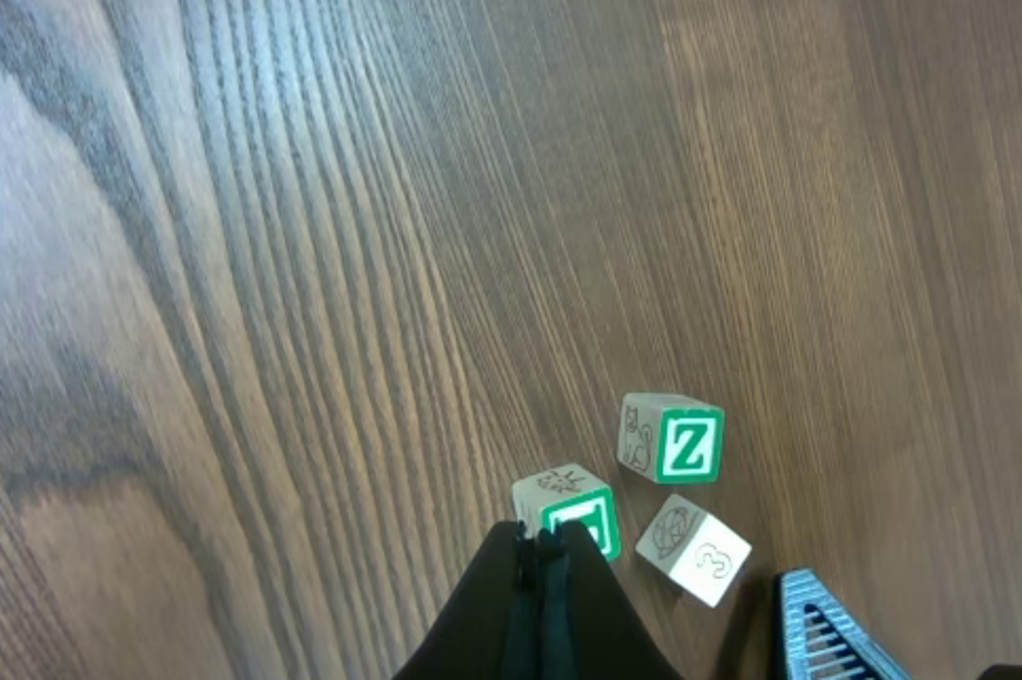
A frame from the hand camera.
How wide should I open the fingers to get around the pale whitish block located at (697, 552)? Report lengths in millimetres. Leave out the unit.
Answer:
39
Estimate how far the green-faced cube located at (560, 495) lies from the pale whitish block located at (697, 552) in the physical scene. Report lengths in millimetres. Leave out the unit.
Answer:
65
